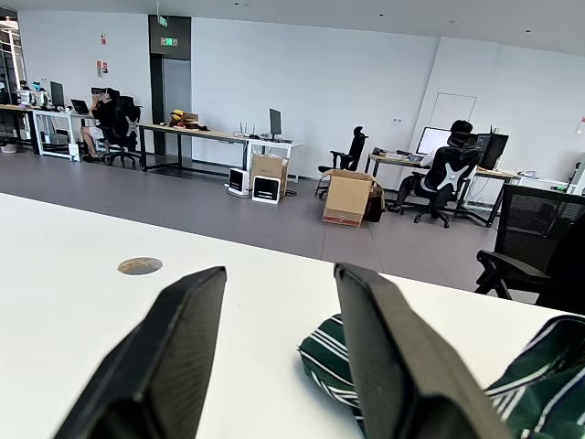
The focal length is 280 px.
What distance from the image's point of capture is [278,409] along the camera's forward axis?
217mm

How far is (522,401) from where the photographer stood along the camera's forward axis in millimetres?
212

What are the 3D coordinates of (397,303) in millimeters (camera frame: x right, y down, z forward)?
(26, 16, 69)

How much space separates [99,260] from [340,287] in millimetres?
389

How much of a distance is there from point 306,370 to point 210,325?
0.19m

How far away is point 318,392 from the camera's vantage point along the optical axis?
0.764 feet

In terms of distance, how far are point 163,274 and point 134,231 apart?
15.5 cm

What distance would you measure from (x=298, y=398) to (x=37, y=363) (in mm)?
213

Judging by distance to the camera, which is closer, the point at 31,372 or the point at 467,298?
the point at 31,372

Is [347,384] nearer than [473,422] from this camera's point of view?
No

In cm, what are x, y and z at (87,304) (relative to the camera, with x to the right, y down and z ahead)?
(-21.4, 6.9, 29.3)

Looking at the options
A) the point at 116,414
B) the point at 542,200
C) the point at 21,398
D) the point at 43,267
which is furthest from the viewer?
the point at 542,200

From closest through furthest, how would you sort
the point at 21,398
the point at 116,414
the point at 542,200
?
the point at 116,414, the point at 21,398, the point at 542,200

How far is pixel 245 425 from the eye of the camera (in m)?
0.20

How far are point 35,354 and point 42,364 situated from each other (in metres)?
0.02

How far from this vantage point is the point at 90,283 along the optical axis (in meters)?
0.32

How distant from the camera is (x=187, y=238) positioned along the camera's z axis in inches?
18.83

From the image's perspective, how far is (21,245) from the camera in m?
0.38

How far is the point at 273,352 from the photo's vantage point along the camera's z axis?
264mm

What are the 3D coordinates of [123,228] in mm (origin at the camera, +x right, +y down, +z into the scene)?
(-284, -17, 474)

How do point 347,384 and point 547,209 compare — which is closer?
point 347,384

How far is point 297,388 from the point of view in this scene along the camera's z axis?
0.23 metres

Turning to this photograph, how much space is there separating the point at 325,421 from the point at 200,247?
0.32 meters
